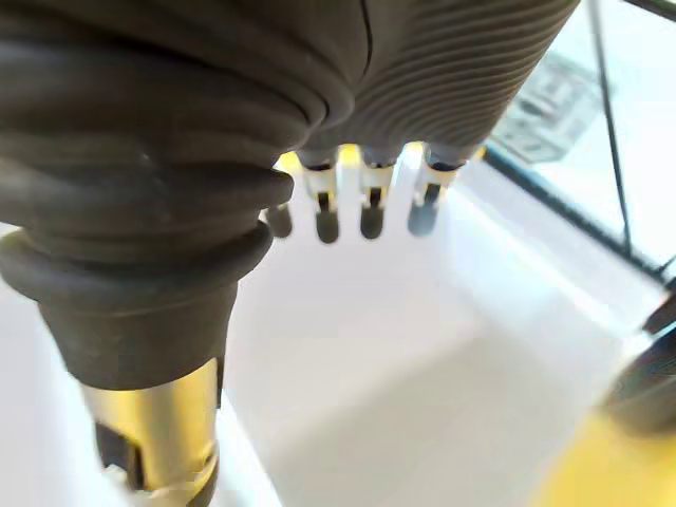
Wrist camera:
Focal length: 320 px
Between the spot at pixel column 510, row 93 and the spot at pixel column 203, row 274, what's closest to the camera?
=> It looks like the spot at pixel column 203, row 274 is nearer.
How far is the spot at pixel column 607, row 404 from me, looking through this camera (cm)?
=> 30.1 centimetres or so.
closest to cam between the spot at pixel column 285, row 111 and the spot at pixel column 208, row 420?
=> That's the spot at pixel column 285, row 111.
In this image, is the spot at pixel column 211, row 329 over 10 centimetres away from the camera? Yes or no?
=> No.
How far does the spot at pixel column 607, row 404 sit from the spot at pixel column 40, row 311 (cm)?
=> Close to 42.0 centimetres.
